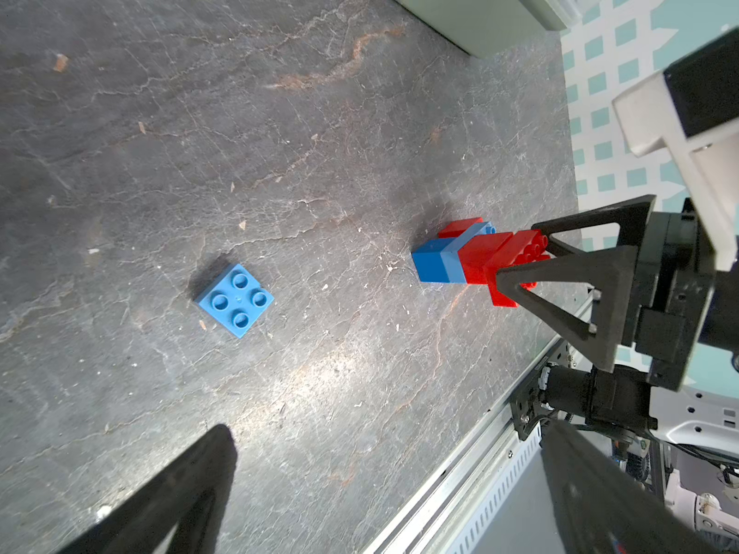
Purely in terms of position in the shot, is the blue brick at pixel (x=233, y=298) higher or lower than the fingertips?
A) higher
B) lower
A)
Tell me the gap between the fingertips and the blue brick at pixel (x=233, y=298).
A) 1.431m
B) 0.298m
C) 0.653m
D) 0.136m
D)
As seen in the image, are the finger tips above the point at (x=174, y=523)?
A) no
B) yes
B)
